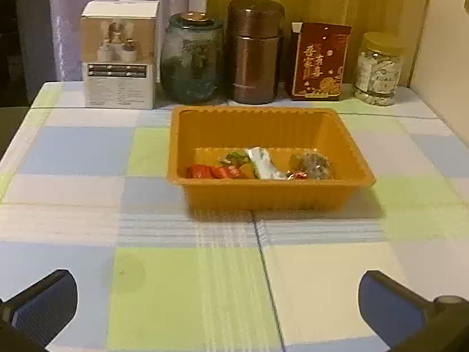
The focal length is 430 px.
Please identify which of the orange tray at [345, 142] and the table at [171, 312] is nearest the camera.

the table

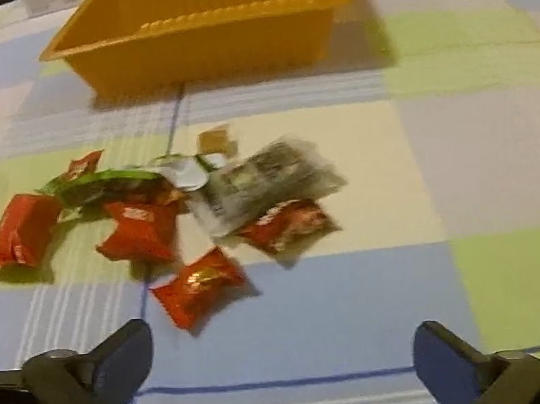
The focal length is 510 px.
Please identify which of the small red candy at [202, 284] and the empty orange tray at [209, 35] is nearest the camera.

the small red candy

